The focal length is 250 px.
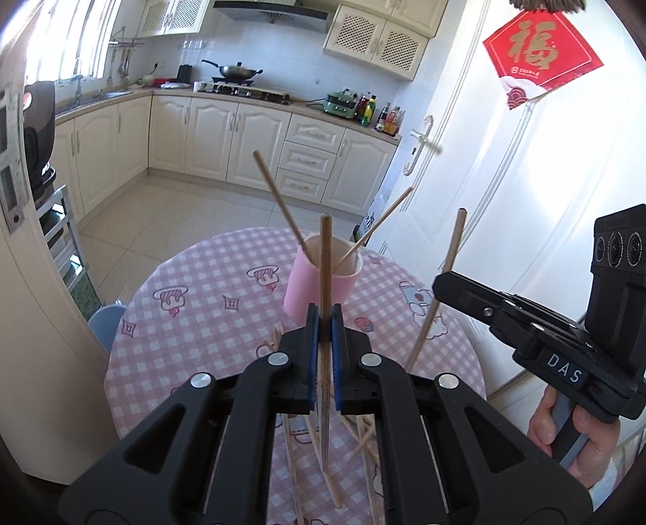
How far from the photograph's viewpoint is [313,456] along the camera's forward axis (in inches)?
7.63

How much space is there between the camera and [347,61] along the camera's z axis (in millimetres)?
1724

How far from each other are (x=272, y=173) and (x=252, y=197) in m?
0.26

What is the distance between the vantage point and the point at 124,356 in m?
0.20

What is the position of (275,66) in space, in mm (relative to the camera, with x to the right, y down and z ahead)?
(-436, -1600, 1737)

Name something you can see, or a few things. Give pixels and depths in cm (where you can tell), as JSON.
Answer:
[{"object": "round table", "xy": [194, 331], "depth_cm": 27.0}, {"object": "stick", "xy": [452, 250], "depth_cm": 15.1}, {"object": "red paper sign", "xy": [541, 49]}]

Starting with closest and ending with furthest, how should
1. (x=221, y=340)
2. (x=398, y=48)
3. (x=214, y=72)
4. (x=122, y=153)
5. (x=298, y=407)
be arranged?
(x=298, y=407) → (x=221, y=340) → (x=122, y=153) → (x=398, y=48) → (x=214, y=72)

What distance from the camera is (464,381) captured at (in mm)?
318

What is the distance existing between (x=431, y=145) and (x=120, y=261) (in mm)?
1572

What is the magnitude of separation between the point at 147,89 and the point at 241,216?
1437 millimetres

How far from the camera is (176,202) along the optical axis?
5.174 ft

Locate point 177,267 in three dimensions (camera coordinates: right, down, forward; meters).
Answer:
(-0.228, 0.030, 0.335)

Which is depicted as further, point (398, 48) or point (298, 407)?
point (398, 48)

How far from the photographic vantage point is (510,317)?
92 mm

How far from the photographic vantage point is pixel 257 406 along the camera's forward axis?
0.06 meters

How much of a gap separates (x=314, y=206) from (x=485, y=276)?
163.9cm

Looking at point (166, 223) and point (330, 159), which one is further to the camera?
point (330, 159)

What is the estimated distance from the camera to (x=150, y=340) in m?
0.23
